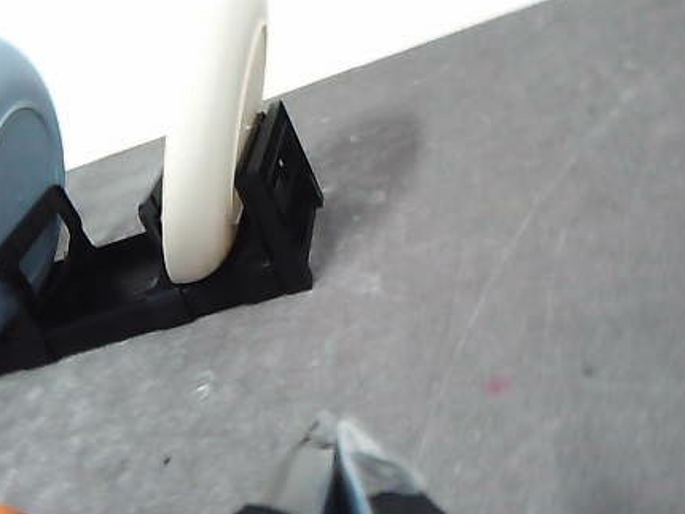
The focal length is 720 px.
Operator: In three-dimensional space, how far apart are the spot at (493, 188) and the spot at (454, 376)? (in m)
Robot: about 0.163 metres
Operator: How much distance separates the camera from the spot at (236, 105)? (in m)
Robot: about 0.361 metres
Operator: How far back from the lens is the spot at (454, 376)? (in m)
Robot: about 0.314 metres
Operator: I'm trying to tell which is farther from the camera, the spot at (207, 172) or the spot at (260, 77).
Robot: the spot at (260, 77)
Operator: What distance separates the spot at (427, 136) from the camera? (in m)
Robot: about 0.540 metres
